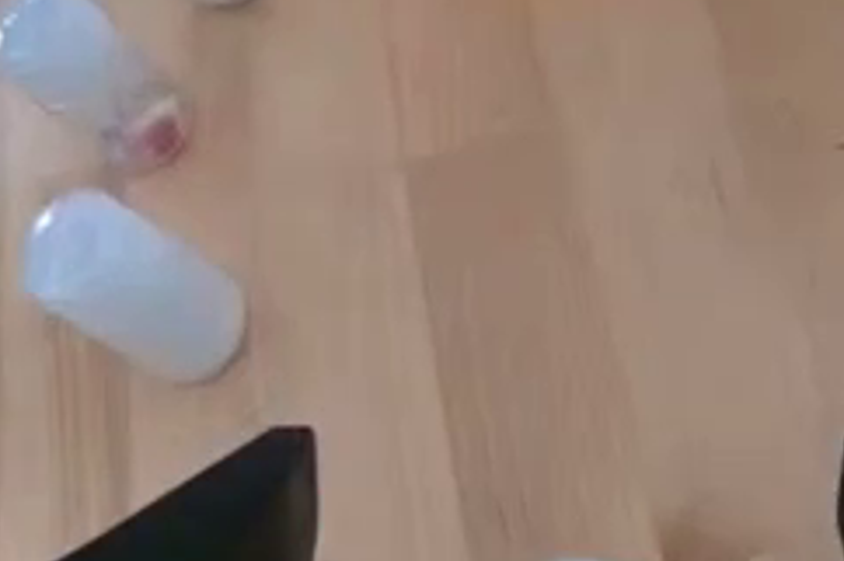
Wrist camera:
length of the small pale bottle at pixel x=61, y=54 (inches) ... 2.6
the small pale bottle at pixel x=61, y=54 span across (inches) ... 1.1
